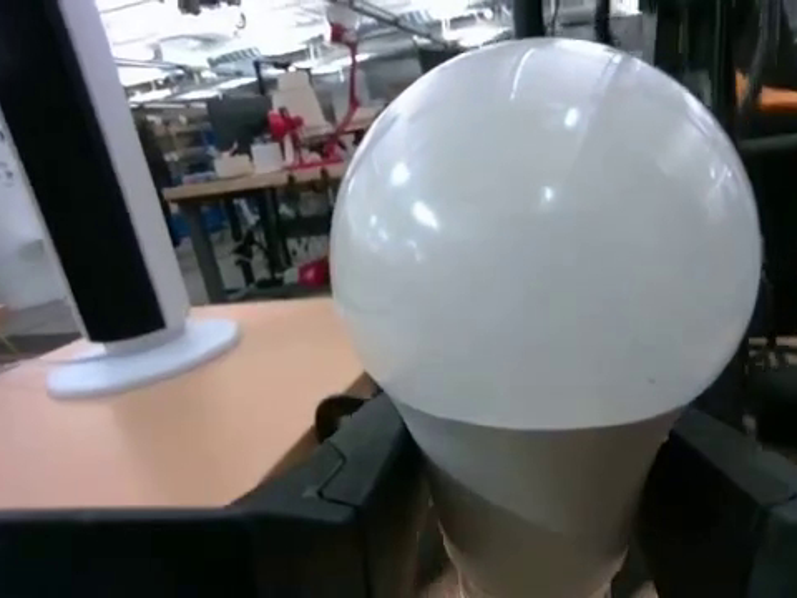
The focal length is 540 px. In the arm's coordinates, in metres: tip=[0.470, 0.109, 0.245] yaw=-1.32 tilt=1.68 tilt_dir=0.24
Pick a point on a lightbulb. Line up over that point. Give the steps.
Lightbulb: pixel (545, 249)
Spot straight below the gripper: below the image
Gap right in the image ≈ 0.002 m
Gap up in the image ≈ -0.048 m, ignoring height (the point only appears above the landing spot because of the viewpoint)
Image right, in the arm's axes = (cos(yaw), sin(yaw)) = (cos(-1.32), sin(-1.32)) = (0.248, -0.969)
Image up, in the arm's axes = (-sin(yaw), cos(yaw)) = (0.969, 0.248)
Move = gap right · image right + gap up · image up = 0.002 · (0.248, -0.969) + (-0.048) · (0.969, 0.248) = (-0.046, -0.014) m
Goal = tip + move = (0.470, 0.109) + (-0.046, -0.014) = (0.424, 0.095) m
Distance to move = √((-0.046)² + (-0.014)²) = 0.048 m
Lined up already (within 0.02 m)? 0.048 ≥ 0.02, so no
